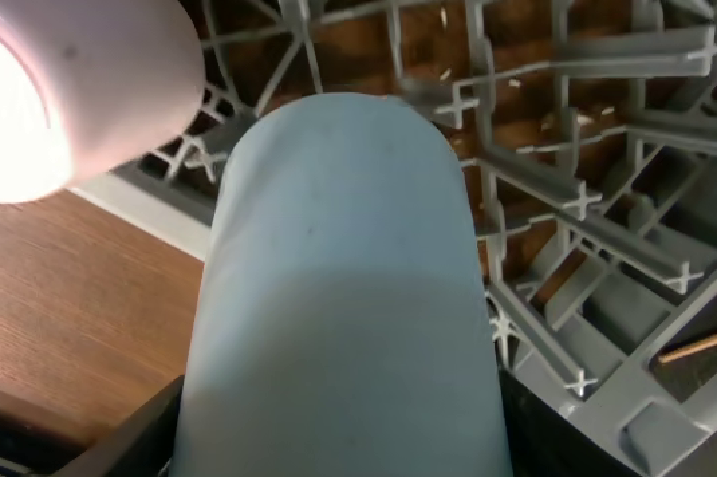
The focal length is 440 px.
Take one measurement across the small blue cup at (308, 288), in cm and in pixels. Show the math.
True span ≈ 5.8 cm
Endpoints: (201, 288), (481, 288)
Span in the image = 481 - 201 = 280 px
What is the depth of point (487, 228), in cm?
22.1
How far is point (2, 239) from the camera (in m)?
0.227
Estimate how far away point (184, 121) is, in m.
0.172
